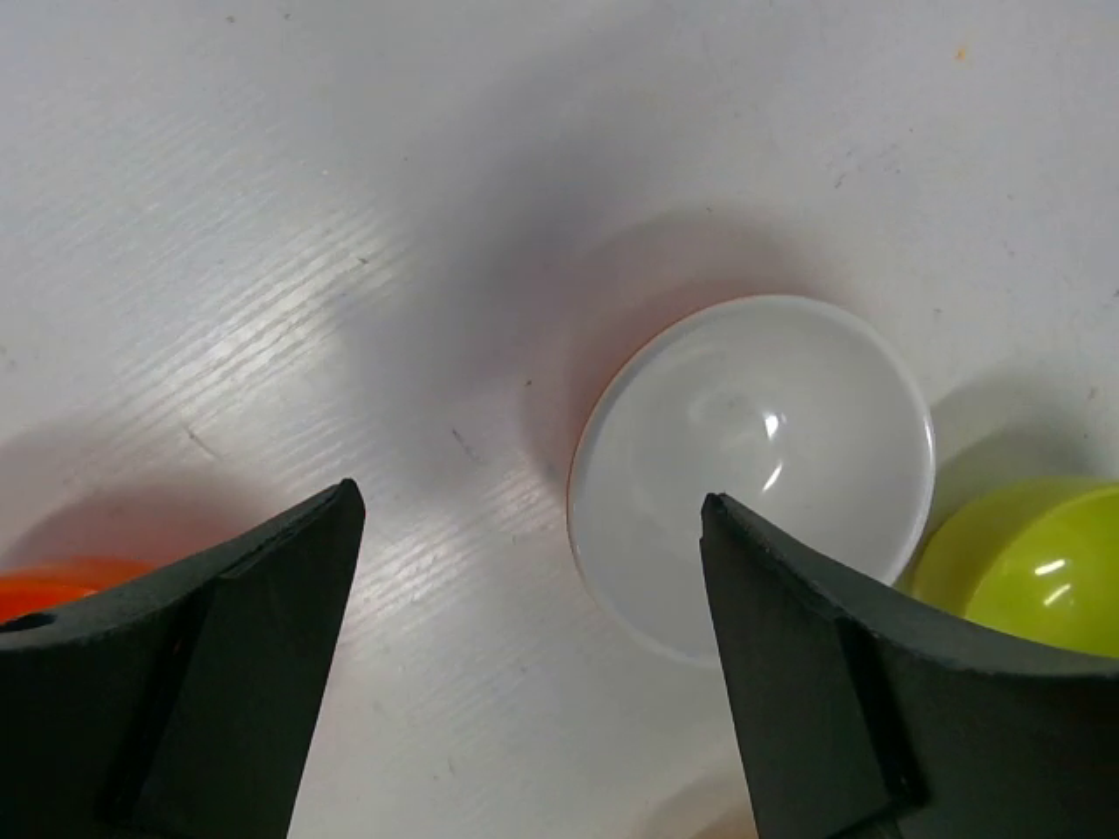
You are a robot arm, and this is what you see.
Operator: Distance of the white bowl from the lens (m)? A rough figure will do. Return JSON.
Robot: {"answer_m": 0.25}
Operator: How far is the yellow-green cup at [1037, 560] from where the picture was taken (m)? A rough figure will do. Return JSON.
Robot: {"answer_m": 0.27}
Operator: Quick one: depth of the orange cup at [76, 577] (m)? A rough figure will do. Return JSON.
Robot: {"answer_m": 0.19}
